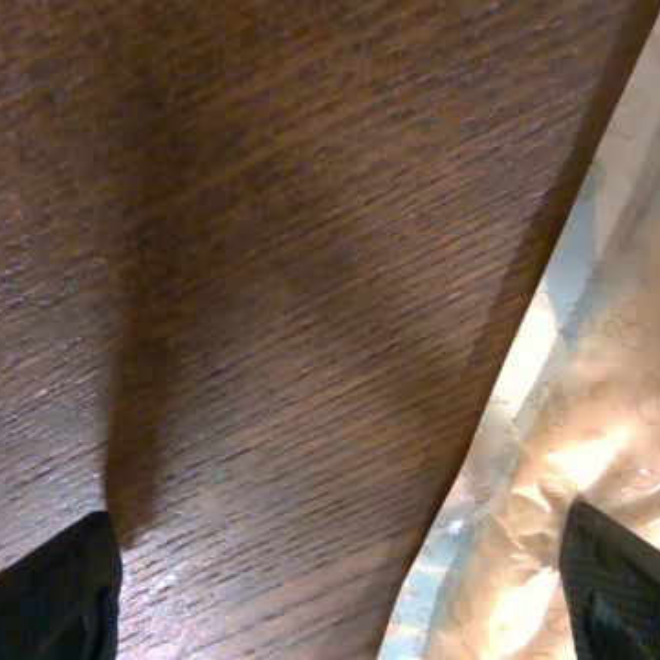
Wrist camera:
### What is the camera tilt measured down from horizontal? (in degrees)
66 degrees.

